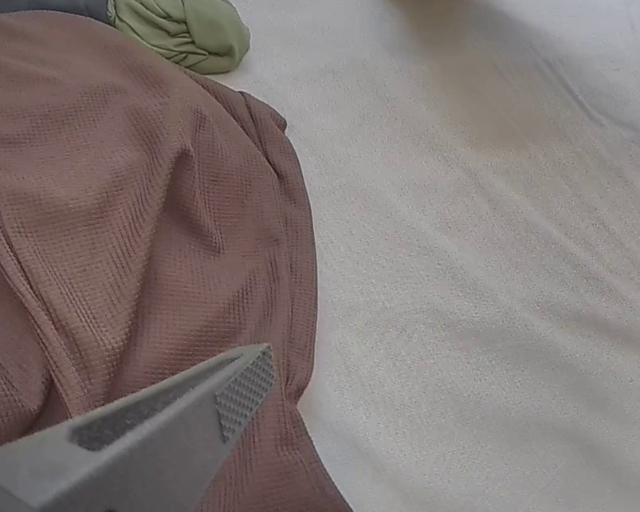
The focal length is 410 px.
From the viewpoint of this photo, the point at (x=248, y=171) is 262 mm away.
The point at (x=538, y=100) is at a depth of 360 mm.
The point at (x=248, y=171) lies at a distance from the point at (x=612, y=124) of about 384 mm.
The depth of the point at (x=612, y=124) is 358 mm.
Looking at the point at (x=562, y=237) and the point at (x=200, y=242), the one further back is the point at (x=562, y=237).
